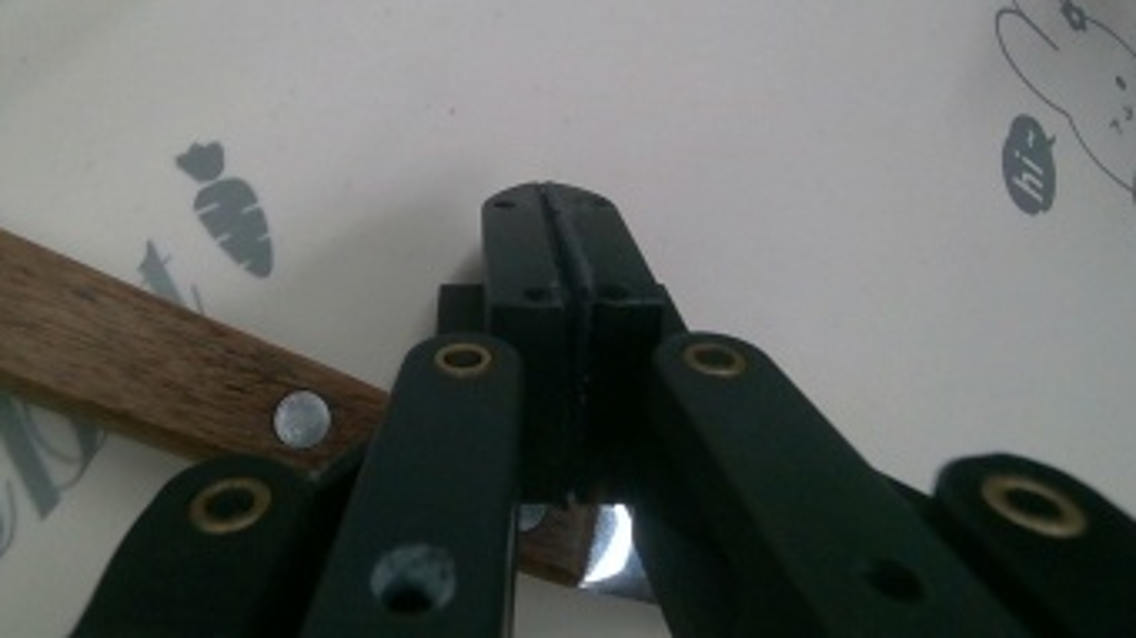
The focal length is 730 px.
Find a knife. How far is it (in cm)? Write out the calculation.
Location: (45, 329)
Endpoints: (24, 394), (80, 262)
Size in pixels = √((80 − 24)² + (394 − 262)²) = 143 px
Real size ≈ 1.6 cm
Depth = focal length × real size ÷ size in pixels = 730 × 1.6 ÷ 143 = 8.2 cm
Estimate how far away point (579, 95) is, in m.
0.131
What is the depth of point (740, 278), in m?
0.133
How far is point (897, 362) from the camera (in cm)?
14.2
